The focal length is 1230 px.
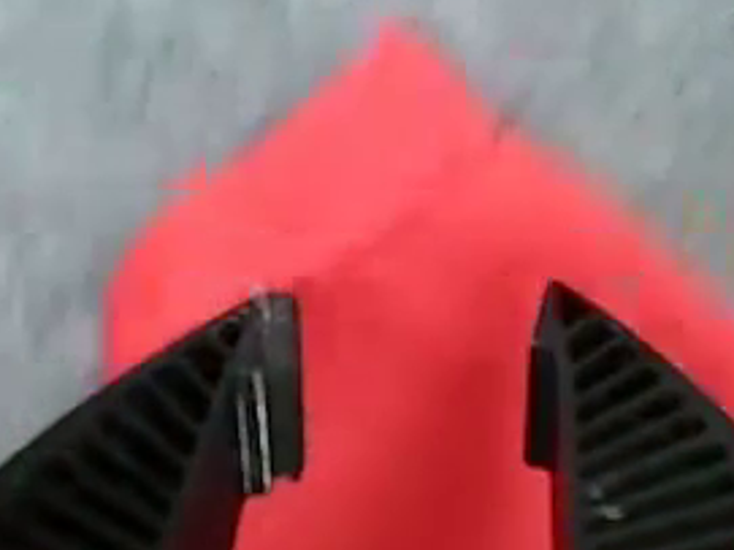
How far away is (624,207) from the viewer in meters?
0.153

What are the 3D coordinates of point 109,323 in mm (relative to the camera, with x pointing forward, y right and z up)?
(146, -30, -6)

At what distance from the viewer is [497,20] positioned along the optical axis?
14.2 cm

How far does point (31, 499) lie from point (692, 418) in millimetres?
55

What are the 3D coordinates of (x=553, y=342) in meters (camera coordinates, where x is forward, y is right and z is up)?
(0.120, 0.018, -0.006)

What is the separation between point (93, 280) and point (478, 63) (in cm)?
5.2

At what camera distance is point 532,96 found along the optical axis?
146mm

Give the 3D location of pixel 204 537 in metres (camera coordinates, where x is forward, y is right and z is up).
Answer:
(0.109, -0.014, -0.022)

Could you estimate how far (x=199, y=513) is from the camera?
0.348ft

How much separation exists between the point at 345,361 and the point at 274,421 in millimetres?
22

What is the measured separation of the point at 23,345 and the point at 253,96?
0.130ft

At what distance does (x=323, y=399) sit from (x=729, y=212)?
0.056 metres

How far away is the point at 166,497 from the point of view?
0.103 metres

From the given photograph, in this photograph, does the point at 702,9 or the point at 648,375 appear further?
the point at 702,9

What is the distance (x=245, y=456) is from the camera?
4.78 inches

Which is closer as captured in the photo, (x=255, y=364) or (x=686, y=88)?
(x=255, y=364)

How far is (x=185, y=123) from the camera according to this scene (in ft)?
0.457

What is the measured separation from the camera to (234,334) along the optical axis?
0.125 meters

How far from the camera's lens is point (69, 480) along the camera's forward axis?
10.3cm

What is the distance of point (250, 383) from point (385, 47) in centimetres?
4.4
